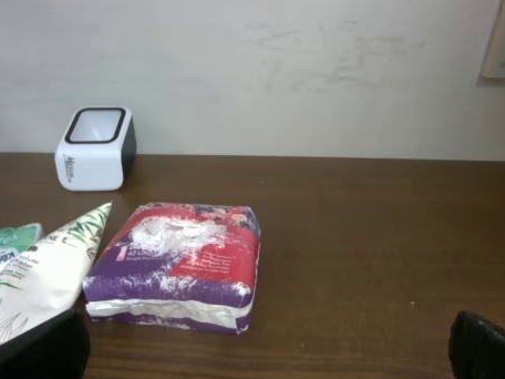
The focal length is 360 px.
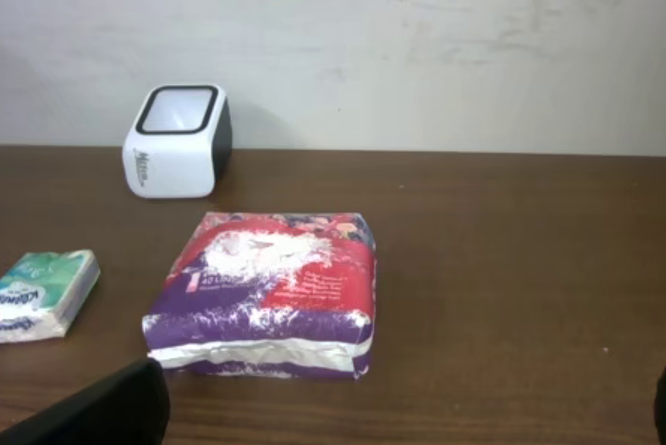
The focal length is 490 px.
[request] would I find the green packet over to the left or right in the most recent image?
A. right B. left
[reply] B. left
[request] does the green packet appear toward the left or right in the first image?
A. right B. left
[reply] B. left
